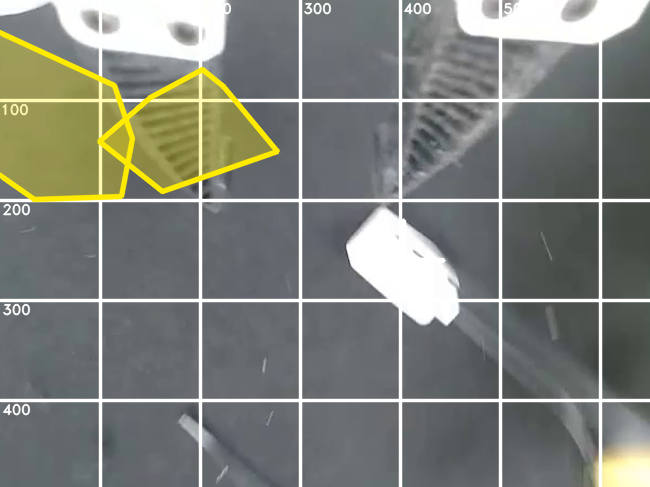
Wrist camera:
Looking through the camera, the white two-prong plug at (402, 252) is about 22.9 centimeters away.
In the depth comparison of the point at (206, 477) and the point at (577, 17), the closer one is the point at (577, 17).
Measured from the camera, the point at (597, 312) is 22.4 centimeters away.
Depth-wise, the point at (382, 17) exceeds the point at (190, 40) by 18.5 centimeters.
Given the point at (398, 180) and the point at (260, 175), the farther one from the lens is the point at (260, 175).
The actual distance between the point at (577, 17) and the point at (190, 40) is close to 5.8 centimeters.
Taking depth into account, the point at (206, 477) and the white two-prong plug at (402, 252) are 15.9 centimeters apart.
